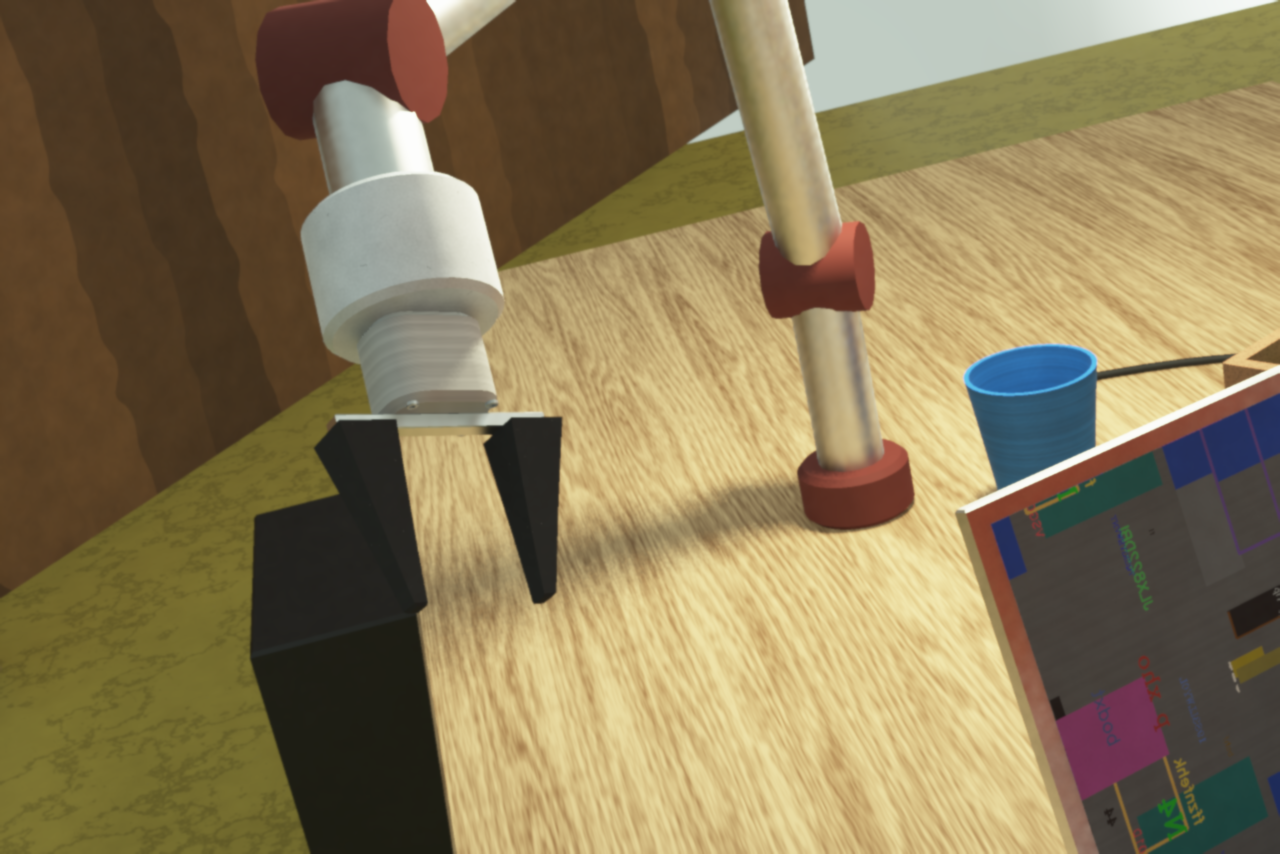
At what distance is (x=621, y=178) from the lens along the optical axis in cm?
533.9

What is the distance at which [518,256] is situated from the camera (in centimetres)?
491.7

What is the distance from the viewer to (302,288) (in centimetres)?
423.5

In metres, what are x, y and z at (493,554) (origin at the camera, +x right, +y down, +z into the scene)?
(-0.097, 0.085, 1.336)

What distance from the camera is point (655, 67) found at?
5486mm

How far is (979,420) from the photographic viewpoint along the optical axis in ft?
3.953

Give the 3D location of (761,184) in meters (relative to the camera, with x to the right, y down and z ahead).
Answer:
(0.072, -0.143, 1.186)

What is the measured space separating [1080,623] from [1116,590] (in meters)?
0.022

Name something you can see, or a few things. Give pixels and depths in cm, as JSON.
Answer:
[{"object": "cup", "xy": [1036, 417], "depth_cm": 117.5}]

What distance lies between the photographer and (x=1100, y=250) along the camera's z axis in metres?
1.655

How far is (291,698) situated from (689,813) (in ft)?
3.494

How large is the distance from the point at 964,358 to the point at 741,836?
0.611 m

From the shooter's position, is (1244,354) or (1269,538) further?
(1244,354)

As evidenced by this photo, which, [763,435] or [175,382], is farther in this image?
[175,382]

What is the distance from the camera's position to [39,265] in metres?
3.615

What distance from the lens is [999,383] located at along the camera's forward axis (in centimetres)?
124.0

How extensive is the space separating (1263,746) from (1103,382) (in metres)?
0.594
